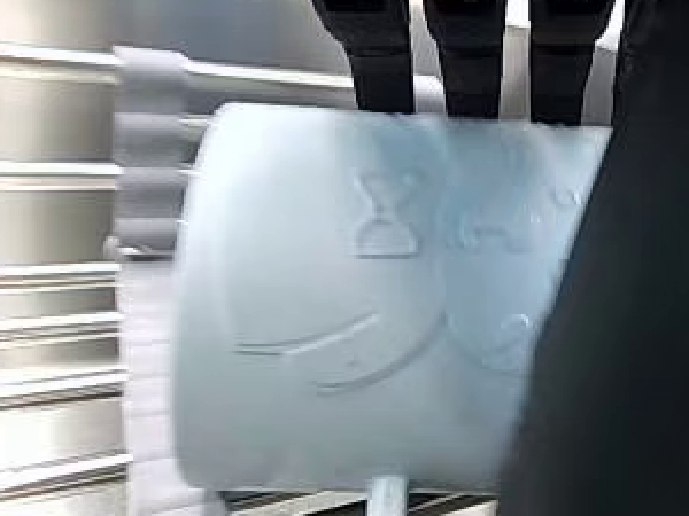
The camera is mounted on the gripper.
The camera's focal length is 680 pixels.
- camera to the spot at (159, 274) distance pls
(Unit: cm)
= 18.6
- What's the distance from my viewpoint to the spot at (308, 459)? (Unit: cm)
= 9.7
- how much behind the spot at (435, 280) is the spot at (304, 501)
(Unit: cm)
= 3.3
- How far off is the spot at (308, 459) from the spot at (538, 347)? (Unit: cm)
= 4.2
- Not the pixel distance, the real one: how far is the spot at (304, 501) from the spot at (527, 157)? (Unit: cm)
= 6.9
